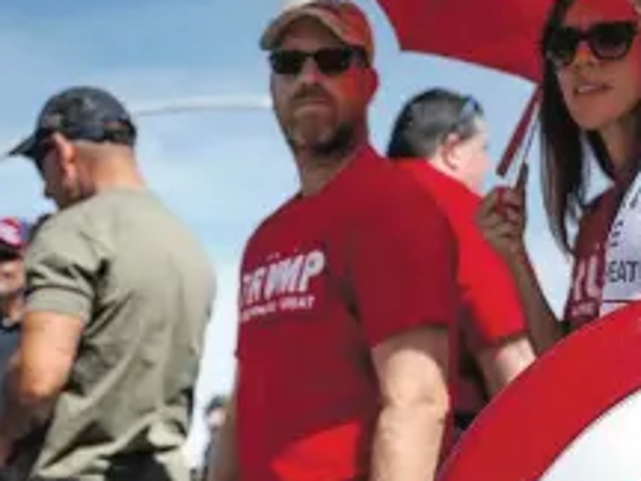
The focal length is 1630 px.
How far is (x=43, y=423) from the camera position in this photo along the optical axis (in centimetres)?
405

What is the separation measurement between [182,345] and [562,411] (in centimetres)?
280

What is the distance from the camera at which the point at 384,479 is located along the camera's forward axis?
2.85m

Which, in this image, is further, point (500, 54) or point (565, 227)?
point (500, 54)

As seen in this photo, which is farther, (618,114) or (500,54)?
(500,54)

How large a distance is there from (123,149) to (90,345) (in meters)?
0.61

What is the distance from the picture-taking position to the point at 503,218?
2975 millimetres

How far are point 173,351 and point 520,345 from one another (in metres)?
1.21

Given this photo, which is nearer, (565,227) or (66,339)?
(565,227)

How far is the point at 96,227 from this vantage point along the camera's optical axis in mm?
4072

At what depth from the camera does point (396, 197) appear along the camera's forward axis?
3.09 m

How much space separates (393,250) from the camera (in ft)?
9.91

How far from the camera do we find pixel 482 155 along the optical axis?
4559 millimetres

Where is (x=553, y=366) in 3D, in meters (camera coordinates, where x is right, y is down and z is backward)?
(0.20, 0.11, -1.41)

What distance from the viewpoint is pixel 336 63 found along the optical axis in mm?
3441

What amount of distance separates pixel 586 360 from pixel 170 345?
276cm

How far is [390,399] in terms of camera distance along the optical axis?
9.55 feet

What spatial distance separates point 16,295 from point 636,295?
189 inches

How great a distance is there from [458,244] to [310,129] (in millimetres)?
462

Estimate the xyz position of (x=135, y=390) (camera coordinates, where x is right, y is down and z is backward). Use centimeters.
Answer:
(-46, 37, -404)

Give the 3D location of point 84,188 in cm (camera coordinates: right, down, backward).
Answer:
(-64, -14, -438)
